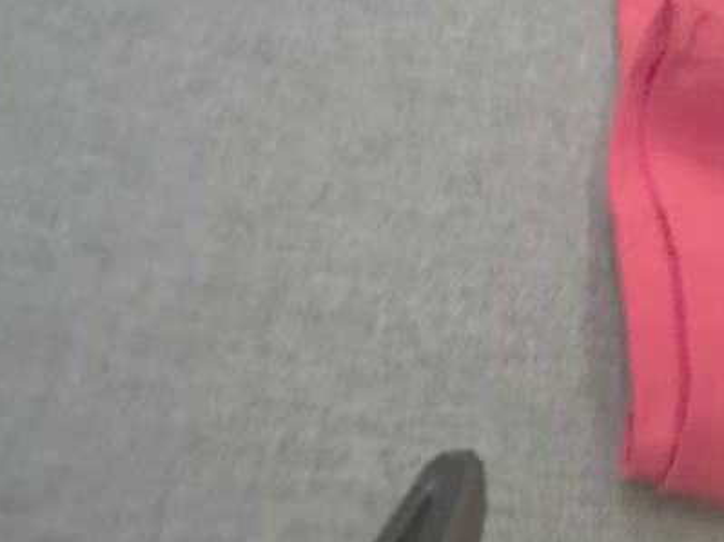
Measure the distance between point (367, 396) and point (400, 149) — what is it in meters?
0.049

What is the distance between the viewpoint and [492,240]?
156 mm

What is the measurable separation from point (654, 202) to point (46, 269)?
95 mm

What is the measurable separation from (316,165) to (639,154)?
5.7 centimetres

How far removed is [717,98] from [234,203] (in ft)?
0.285

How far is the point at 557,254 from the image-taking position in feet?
0.513

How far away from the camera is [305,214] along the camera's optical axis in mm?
155

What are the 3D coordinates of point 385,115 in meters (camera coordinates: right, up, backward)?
(0.005, 0.028, -0.170)

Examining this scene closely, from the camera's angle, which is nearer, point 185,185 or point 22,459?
point 22,459

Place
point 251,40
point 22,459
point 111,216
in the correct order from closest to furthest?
point 22,459 → point 111,216 → point 251,40

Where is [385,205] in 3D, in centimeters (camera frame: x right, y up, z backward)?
(0.4, 1.1, -15.8)

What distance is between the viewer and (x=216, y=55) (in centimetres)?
17.3

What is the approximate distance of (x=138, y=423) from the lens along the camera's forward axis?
0.132m

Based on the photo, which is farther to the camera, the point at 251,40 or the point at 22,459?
the point at 251,40

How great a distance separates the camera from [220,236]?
151mm

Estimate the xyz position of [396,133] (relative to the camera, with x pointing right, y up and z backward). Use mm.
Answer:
(7, 24, -167)

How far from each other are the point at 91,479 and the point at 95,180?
0.158ft

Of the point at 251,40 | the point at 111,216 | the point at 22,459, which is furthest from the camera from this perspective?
the point at 251,40

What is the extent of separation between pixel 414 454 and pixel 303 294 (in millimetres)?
31

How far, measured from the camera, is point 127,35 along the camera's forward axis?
173 millimetres

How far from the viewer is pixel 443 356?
0.142 m

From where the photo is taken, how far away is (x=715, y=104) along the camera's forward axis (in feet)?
0.530
